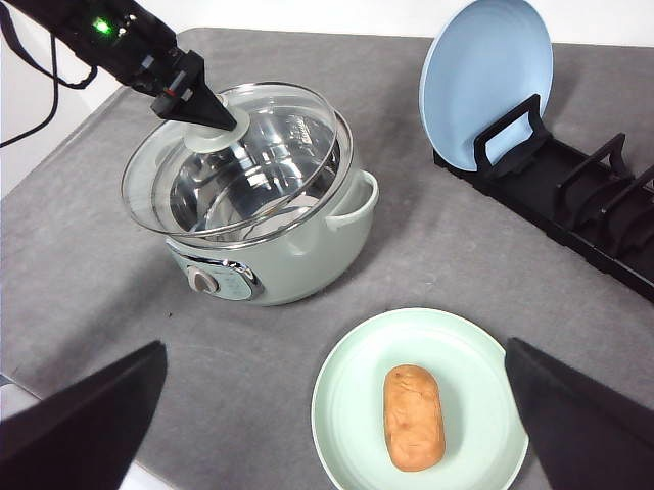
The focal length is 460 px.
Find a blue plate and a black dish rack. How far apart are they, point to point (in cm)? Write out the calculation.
Blue plate: at (484, 76), depth ≈ 57.0 cm
Black dish rack: at (573, 199), depth ≈ 53.8 cm
Offset in the image plane ≈ 18.0 cm
Depth offset = 57.0 − 53.8 = 3.2 cm
Total distance = √(offset in the image plane² + depth offset²) = √(18.0² + 3.2²) = 18.3 cm
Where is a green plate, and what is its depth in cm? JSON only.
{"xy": [353, 408], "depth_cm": 46.0}
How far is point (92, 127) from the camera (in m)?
0.913
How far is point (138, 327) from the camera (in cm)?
59.2
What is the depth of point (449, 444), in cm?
42.4
